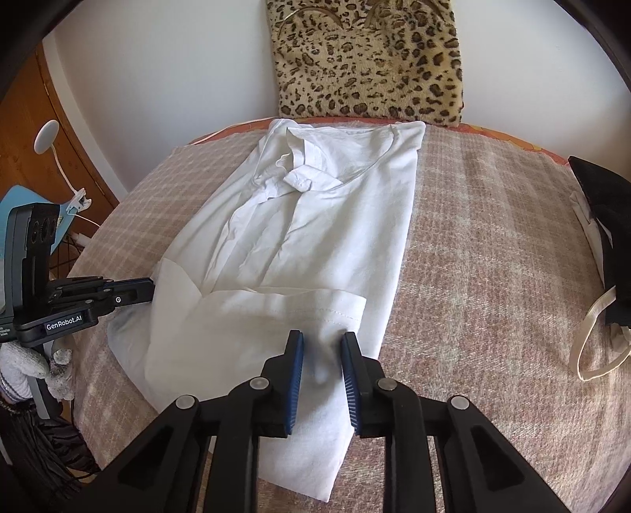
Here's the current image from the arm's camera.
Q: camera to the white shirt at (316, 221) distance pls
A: 20.0cm.
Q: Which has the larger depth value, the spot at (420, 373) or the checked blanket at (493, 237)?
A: The checked blanket at (493, 237).
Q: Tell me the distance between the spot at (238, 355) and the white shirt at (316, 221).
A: 12.2cm.
